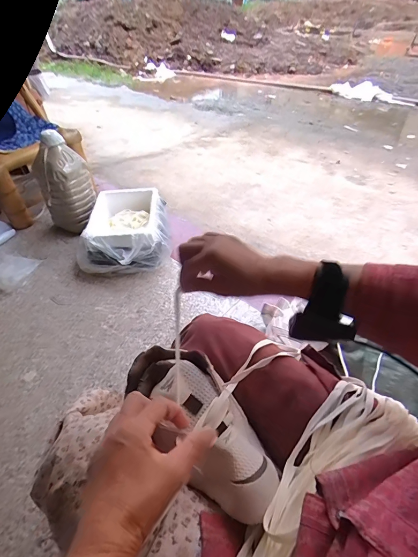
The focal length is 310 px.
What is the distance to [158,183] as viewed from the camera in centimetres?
180.5

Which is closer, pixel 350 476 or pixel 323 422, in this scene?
pixel 350 476

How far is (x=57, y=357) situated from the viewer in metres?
0.92

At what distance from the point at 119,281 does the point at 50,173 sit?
0.51 m

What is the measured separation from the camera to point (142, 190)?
1350 mm

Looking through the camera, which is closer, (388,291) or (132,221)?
(388,291)

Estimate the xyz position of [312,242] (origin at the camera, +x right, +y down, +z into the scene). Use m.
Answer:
(0.479, -0.167, 1.414)

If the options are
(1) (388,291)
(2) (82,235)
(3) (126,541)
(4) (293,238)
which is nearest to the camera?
(3) (126,541)

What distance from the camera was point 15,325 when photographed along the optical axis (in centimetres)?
100.5

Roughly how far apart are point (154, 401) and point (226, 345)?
5.92 inches

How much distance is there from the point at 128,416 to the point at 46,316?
35.12 inches

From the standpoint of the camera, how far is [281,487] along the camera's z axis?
31.8cm

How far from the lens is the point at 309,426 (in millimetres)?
349

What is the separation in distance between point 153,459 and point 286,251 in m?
1.20

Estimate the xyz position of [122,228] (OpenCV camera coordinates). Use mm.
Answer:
(-338, -197, 1202)

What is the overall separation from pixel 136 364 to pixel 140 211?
99.0 centimetres

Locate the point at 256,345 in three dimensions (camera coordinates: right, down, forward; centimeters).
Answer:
(6.6, 9.3, 42.8)

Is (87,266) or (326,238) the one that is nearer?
(87,266)

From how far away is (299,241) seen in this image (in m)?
1.42

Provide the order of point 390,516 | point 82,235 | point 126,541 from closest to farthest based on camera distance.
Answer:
1. point 390,516
2. point 126,541
3. point 82,235

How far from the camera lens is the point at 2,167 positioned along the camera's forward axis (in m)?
1.27

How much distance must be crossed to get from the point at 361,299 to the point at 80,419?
345mm

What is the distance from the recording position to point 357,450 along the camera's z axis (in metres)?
0.31
